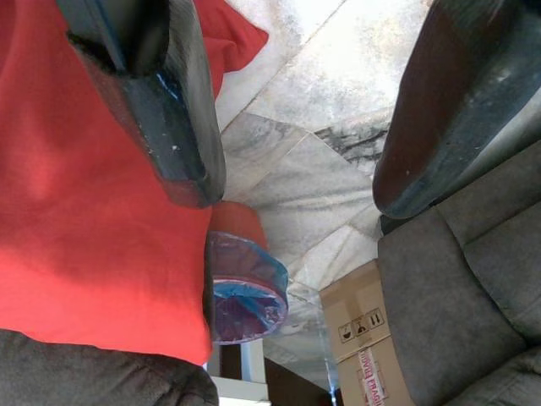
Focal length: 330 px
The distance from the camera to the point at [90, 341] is 0.243 meters.
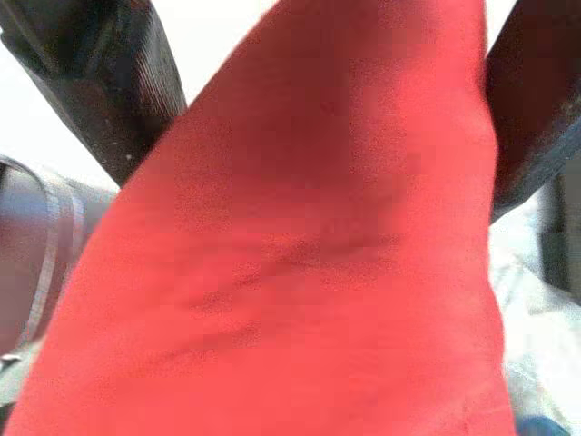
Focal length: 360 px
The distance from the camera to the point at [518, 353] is 0.798 meters.
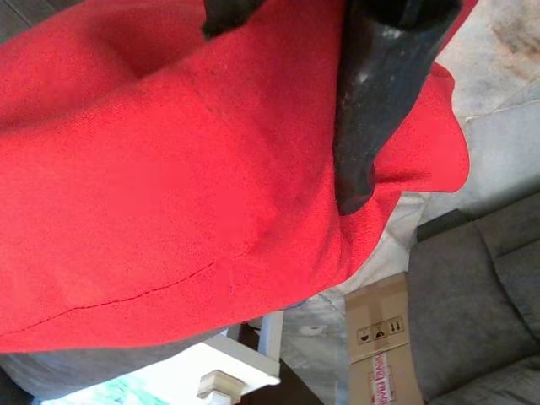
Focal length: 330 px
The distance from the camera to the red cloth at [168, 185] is 0.057 meters.
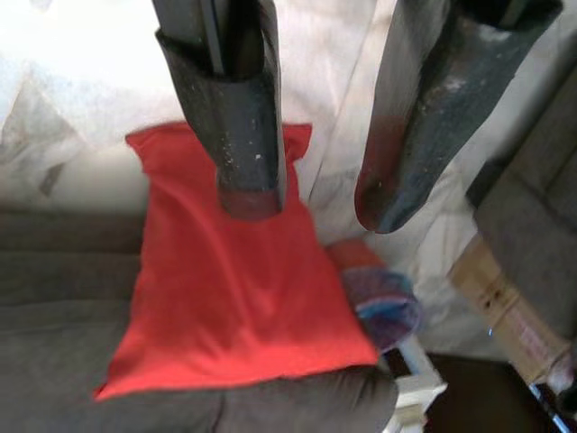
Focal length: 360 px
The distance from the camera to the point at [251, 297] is 0.468 meters.
